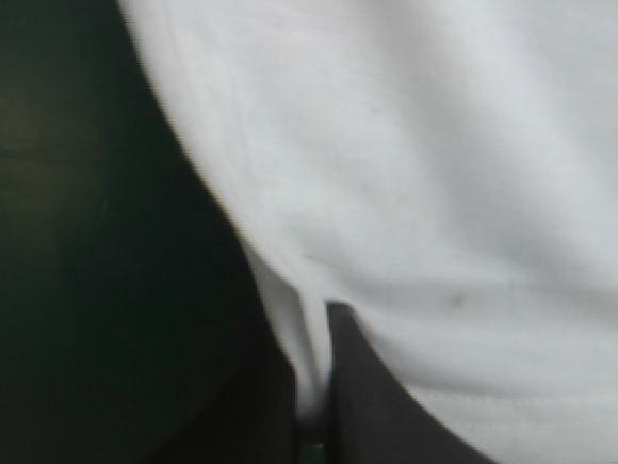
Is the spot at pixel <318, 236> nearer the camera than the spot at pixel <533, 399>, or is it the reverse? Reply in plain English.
Between the spot at pixel <318, 236> and the spot at pixel <533, 399>, the lens is nearest to the spot at pixel <318, 236>.

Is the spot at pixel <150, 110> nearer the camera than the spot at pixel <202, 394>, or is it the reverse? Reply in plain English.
Between the spot at pixel <150, 110> and the spot at pixel <202, 394>, the lens is nearest to the spot at pixel <150, 110>.

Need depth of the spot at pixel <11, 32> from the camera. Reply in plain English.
Looking through the camera, the spot at pixel <11, 32> is about 9.5 centimeters away.

